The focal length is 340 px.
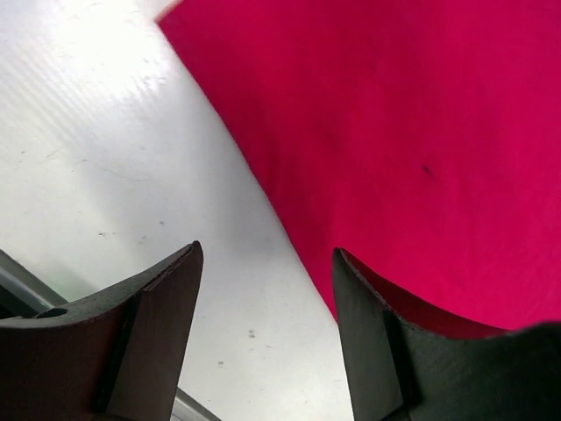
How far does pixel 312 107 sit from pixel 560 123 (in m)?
0.16

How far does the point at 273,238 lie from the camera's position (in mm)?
229

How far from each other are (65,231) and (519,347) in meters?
0.23

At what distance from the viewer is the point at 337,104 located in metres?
0.19

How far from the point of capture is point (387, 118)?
199 millimetres

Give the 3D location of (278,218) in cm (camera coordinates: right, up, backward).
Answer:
(-0.1, -0.4, -22.2)

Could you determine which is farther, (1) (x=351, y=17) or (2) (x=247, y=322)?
(2) (x=247, y=322)

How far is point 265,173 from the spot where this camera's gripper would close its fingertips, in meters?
0.07

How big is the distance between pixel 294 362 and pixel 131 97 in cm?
24.1

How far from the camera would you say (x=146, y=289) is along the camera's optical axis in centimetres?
9.2

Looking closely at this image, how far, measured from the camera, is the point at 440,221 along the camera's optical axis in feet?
0.79

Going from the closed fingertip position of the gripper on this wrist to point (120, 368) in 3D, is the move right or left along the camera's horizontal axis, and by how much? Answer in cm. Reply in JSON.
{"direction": "left", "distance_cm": 3.0}

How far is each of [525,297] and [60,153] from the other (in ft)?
1.20

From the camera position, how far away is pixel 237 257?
233mm

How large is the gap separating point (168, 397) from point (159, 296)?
37mm

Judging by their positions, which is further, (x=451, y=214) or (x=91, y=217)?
(x=451, y=214)

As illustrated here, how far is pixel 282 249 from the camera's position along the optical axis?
235mm

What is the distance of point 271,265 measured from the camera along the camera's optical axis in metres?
0.24

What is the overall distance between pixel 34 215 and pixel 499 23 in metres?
0.28

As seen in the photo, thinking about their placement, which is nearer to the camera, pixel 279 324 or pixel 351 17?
pixel 351 17

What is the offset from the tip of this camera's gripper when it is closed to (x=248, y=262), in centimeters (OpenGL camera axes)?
(-1.5, -1.7, -8.7)

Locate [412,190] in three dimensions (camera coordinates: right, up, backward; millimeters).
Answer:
(88, 14, -225)

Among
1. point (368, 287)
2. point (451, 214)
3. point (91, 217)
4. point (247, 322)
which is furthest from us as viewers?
point (247, 322)

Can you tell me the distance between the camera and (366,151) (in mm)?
207

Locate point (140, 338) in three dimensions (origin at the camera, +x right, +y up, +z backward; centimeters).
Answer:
(-3.5, -3.2, -8.7)

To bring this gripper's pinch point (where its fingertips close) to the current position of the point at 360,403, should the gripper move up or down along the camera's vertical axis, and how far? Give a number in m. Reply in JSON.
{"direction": "down", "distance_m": 0.037}

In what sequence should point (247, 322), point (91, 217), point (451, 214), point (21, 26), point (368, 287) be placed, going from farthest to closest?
1. point (247, 322)
2. point (451, 214)
3. point (91, 217)
4. point (21, 26)
5. point (368, 287)
